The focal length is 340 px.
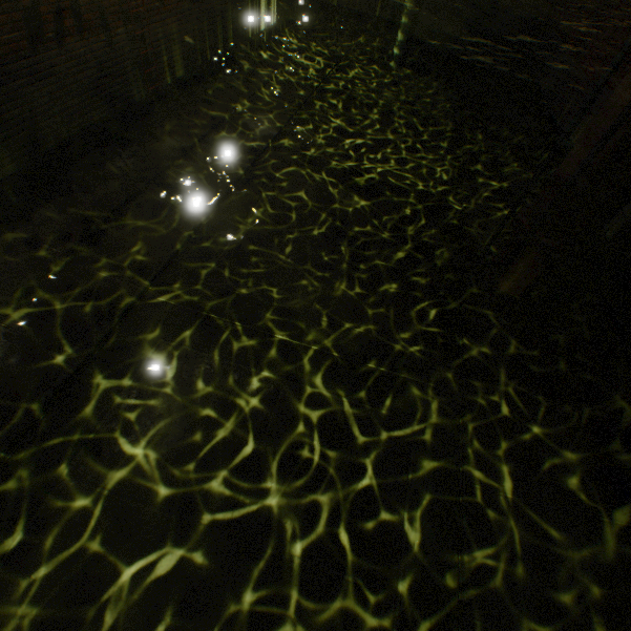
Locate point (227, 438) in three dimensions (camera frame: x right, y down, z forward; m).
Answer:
(-1.11, 1.55, 4.29)

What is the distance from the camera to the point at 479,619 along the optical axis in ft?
10.8

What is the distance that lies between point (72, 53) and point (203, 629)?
8.05 meters

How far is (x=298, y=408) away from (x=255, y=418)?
0.58 m

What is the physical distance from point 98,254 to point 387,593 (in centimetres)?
594

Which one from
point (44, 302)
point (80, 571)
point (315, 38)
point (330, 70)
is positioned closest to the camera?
point (80, 571)

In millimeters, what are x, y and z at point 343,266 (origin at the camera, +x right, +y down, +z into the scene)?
(557, -958, 6483)

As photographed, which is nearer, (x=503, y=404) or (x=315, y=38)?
(x=503, y=404)

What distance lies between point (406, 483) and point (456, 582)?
1011 millimetres

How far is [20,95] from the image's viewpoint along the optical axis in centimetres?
489

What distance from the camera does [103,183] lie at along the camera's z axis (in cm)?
597

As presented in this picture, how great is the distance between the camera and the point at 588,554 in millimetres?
3530

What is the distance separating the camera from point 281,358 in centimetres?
488

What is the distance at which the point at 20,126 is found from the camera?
198 inches

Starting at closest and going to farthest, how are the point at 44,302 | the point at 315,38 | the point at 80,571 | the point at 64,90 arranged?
the point at 80,571
the point at 44,302
the point at 64,90
the point at 315,38

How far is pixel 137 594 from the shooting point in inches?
131

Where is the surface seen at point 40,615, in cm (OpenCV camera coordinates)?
(-250, 274, 314)

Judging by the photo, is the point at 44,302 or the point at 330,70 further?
the point at 330,70

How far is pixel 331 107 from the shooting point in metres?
10.8

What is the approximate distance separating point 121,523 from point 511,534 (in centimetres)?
426

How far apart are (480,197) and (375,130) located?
13.9ft

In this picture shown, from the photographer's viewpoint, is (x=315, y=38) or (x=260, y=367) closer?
(x=260, y=367)

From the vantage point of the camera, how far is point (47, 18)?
4.92 metres
